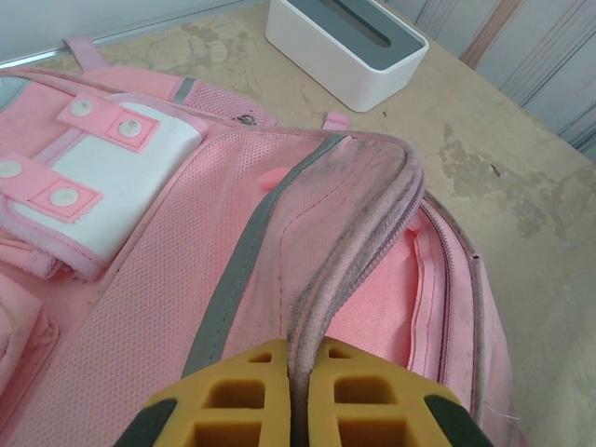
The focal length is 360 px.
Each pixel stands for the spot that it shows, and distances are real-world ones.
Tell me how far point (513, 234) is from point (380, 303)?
27.8cm

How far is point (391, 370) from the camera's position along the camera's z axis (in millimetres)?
72

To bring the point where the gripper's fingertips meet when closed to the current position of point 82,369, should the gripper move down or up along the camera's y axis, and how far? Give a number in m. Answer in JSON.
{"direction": "down", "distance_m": 0.033}

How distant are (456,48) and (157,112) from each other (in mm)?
587

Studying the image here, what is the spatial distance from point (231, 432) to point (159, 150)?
193 millimetres

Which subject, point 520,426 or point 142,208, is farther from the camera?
point 520,426

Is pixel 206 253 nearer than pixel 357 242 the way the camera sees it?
No

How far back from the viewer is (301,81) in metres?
0.45

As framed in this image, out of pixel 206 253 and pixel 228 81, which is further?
pixel 228 81

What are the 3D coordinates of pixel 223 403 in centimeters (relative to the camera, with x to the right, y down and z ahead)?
(-1.4, 3.7, 7.3)

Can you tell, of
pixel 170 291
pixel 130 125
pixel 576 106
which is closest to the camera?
pixel 170 291

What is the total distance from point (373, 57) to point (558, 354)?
1.164 feet

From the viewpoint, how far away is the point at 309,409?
0.06 meters

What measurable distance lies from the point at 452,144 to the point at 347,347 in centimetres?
43.5

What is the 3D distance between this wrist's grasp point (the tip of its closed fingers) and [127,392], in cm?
10.9

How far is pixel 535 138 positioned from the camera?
1.656 ft

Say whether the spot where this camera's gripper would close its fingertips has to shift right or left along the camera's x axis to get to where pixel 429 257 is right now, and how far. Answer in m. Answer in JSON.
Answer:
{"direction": "right", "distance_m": 0.077}

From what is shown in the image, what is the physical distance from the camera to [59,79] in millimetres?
244

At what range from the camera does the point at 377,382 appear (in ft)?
0.23

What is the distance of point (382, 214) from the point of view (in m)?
0.09

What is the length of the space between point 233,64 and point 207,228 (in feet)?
0.99

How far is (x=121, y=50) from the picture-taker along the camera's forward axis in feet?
1.33

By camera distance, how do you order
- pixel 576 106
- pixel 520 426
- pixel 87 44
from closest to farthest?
pixel 520 426 → pixel 87 44 → pixel 576 106

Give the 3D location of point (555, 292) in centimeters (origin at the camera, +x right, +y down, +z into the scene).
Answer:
(27.1, 7.4, 37.3)

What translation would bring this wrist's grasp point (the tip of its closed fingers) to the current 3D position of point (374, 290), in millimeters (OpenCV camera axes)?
(45, 5, 114)

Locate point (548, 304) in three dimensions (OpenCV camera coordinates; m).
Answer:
(0.258, 0.085, 0.363)

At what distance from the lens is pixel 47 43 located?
1.389 ft
